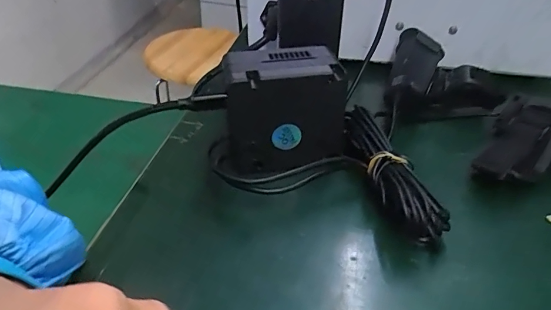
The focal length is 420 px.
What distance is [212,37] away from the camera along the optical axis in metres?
1.194

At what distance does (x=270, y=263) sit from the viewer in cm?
23.2

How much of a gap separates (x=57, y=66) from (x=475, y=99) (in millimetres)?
1862

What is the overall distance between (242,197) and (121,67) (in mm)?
1922

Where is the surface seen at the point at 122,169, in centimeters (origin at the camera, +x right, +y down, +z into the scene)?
(-24.1, 2.4, 66.1)

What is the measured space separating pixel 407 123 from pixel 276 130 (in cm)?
11.9

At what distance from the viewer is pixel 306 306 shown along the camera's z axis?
0.702ft

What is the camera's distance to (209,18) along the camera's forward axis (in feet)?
4.968

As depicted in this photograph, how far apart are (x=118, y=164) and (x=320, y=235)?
1.642 feet

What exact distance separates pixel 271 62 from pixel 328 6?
0.195ft

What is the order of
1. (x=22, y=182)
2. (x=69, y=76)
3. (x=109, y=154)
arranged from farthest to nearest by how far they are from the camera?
(x=69, y=76), (x=109, y=154), (x=22, y=182)

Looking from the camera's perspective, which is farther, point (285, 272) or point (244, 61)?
point (244, 61)

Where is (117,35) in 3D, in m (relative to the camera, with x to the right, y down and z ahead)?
(-0.725, -0.548, 1.926)

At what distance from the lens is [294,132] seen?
27.7 centimetres

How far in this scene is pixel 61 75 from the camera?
1.827m

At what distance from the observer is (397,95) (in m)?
0.326

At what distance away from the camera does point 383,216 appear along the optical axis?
0.252 meters

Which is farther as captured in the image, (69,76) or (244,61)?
(69,76)

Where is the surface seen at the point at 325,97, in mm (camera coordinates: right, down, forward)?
(32, -37, 270)

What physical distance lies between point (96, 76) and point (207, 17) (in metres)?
0.745

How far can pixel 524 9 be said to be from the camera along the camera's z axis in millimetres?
375

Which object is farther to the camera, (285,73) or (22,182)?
(285,73)

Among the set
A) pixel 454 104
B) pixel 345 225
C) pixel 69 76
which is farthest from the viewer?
pixel 69 76
